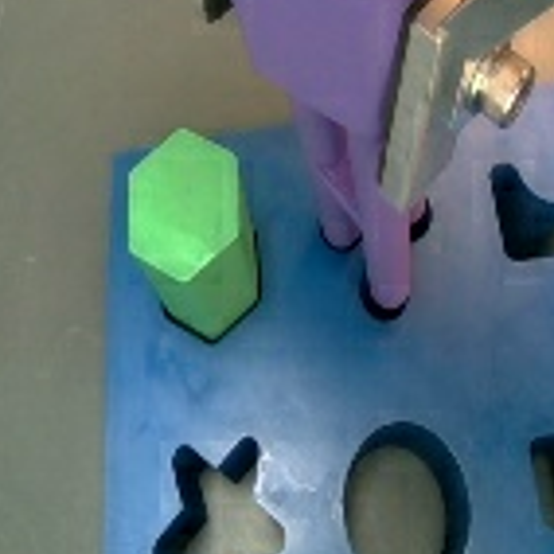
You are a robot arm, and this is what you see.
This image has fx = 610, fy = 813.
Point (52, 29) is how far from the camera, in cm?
34 cm

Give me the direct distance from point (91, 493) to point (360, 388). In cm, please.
13 cm

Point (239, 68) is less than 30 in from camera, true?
Yes

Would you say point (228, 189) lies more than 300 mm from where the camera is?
No

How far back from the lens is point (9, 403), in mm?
292 mm

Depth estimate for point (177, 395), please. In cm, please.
23 cm

